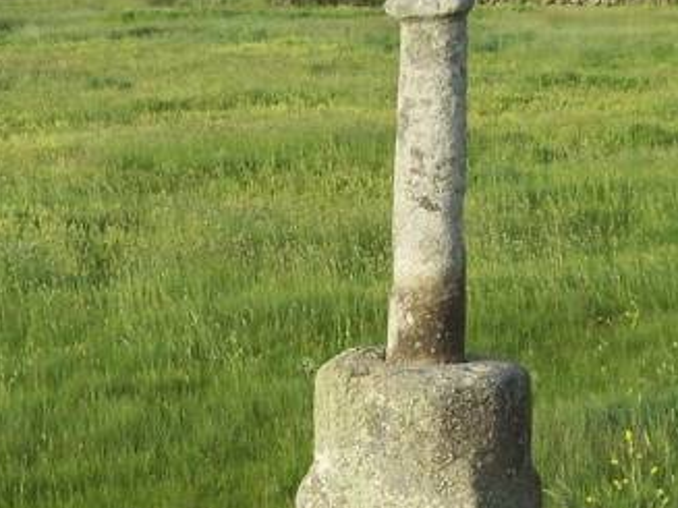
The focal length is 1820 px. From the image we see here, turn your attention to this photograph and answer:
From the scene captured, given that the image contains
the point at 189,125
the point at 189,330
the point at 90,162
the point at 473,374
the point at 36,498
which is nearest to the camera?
the point at 473,374

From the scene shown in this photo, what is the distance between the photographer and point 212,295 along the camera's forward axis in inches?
443

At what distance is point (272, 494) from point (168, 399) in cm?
174

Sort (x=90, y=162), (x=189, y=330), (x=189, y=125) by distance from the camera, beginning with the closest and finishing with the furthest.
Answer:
(x=189, y=330)
(x=90, y=162)
(x=189, y=125)

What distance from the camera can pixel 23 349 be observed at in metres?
10.0

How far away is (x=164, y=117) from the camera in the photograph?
23097 millimetres

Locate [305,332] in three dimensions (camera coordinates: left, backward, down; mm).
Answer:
(185, -10199, 442)

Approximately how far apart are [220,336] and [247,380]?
3.36 ft

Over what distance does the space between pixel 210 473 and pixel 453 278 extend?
2.56 metres

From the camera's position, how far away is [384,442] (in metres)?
5.08

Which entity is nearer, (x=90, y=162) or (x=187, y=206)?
(x=187, y=206)

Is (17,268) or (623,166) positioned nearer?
(17,268)

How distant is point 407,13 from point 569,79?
22.5m

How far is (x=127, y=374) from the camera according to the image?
9.38m

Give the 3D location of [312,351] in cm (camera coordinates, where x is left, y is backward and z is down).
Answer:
(15, -982, 53)

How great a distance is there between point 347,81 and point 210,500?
20.4 meters

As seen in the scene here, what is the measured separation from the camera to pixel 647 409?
26.0 feet

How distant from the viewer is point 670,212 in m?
14.2

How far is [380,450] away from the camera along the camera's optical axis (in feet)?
16.7

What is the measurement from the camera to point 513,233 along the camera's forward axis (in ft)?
44.0

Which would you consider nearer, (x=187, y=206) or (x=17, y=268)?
(x=17, y=268)

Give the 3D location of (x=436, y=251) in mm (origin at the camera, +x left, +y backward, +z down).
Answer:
(-283, -5280, -6)

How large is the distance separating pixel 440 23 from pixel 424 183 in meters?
0.46
